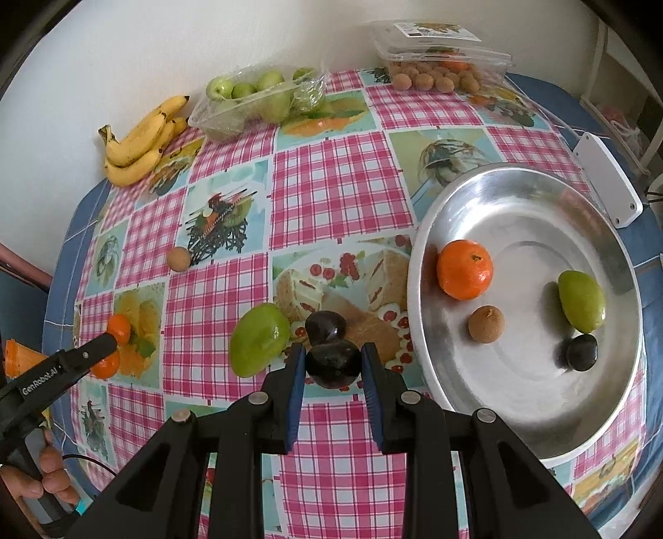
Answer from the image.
- Where along the depth axis is point (185, 384), counting from the camera?
- Around 18.9 centimeters.
- Find the depth of point (210, 208).
- Somewhere near 24.9 centimeters.
- From this vantage point, how far off is point (119, 289)?
- Roughly 24.9 centimeters.
- How far away from the viewer does point (509, 239) sit?
- Around 16.8 centimeters.
- Compute the depth of point (232, 381) in camera coordinates.
- 18.2 centimeters or so.
- What's the depth of point (472, 106) in this frame?
- The depth is 22.1 centimeters.
- How far from the camera would you say point (142, 361) is?
- 20.8 centimeters or so.
